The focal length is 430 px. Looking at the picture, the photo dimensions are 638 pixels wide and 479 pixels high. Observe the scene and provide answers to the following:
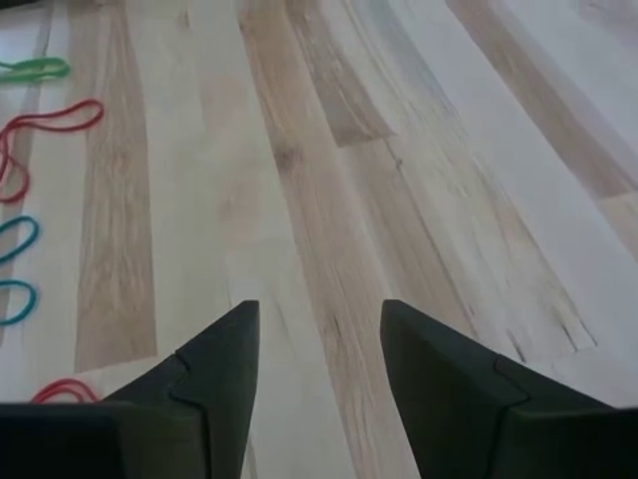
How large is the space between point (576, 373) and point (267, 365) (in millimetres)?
149

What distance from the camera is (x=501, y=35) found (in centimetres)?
35.2

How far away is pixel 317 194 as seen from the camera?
0.277 meters

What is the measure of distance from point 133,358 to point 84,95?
235mm

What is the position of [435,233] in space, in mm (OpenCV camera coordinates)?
(67, -3, 259)

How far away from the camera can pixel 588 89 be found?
316 mm

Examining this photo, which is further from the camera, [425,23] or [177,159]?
[425,23]

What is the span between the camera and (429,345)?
0.081m

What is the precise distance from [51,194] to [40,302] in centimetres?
8.4

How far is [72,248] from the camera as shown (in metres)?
0.261

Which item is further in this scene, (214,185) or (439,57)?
(439,57)

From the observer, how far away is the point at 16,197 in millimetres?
284

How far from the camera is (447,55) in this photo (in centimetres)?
34.2

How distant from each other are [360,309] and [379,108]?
0.155 m

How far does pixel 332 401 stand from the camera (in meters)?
0.211

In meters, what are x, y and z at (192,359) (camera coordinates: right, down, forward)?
(-0.021, 0.020, 0.070)

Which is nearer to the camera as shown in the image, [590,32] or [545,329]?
[545,329]
